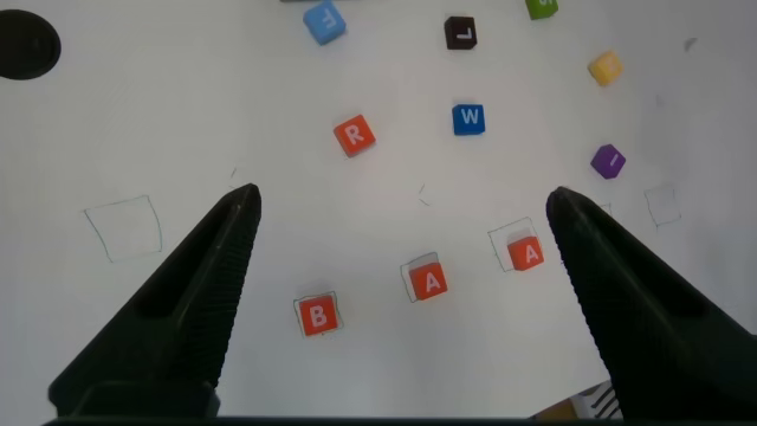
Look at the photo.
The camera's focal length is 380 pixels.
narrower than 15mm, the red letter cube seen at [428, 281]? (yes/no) No
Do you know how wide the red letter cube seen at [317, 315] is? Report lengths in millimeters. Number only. 32
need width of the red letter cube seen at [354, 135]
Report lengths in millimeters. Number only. 32
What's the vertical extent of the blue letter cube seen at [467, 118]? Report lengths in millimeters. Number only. 17
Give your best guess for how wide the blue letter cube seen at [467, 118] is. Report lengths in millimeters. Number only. 33
